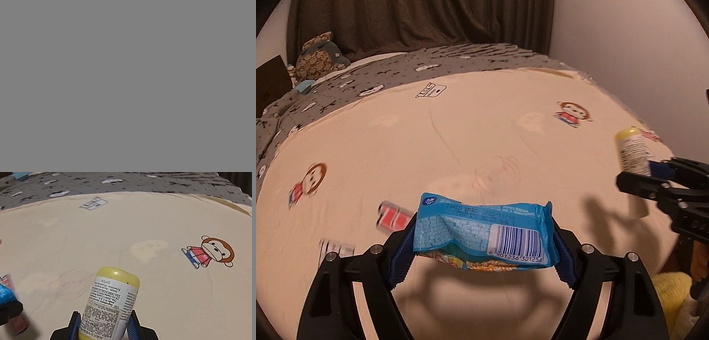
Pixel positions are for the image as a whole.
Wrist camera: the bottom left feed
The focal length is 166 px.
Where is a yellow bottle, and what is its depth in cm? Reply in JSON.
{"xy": [109, 311], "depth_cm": 9.7}
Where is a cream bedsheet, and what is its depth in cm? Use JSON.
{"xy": [129, 229], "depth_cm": 34.6}
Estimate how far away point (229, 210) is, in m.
0.365
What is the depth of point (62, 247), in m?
0.335
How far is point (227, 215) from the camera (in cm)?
34.6
